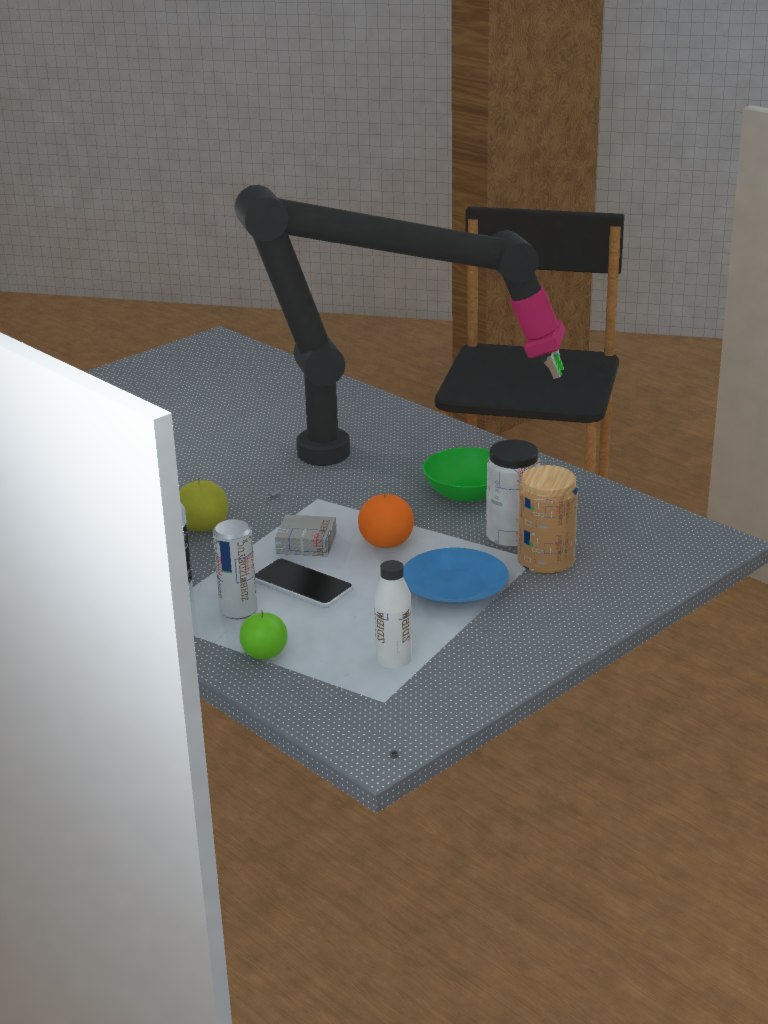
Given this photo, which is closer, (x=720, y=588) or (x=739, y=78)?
(x=720, y=588)

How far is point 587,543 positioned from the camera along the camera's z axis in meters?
2.257

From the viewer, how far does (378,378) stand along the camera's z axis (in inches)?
203.35

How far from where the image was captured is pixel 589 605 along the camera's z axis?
2102 millimetres

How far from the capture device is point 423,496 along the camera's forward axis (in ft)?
7.890

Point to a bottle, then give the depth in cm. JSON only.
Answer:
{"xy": [393, 617], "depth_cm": 193.8}

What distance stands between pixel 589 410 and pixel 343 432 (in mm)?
1375

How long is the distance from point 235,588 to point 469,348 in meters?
2.220

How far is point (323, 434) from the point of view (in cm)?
250.0

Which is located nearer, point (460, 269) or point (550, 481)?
point (550, 481)

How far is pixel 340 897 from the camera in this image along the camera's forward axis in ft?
9.546

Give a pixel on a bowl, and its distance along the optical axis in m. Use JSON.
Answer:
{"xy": [458, 473], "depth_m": 2.448}

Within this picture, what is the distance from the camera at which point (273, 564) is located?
2.207 metres

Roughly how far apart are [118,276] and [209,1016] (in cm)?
455.2

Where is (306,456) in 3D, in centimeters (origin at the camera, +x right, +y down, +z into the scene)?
(-13.0, -9.3, 250.9)

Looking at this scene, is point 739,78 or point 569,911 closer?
point 569,911

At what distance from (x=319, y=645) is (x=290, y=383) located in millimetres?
904

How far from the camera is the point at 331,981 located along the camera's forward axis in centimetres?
271.8

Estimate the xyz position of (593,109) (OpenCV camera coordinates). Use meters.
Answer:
(0.634, -1.218, 4.541)
